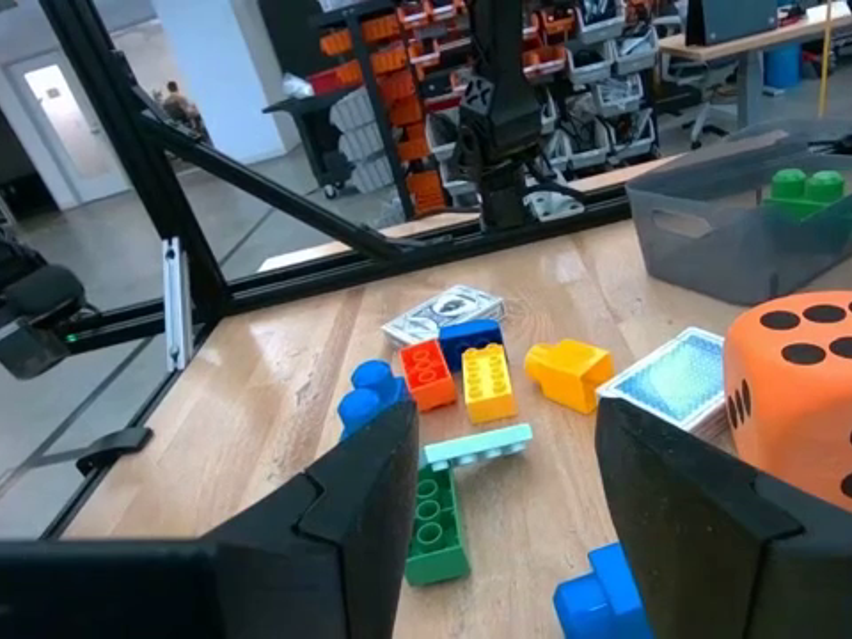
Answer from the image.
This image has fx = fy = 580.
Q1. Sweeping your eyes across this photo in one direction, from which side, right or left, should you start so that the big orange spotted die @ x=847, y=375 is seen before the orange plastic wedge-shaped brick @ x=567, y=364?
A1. Right.

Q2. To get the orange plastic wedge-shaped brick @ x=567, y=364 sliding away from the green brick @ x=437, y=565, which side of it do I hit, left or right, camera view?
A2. Left.

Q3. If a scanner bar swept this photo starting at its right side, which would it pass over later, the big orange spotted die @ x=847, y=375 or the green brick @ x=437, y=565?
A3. The green brick.

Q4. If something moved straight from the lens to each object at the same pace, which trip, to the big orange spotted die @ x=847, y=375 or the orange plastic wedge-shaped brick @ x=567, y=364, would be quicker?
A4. The big orange spotted die.

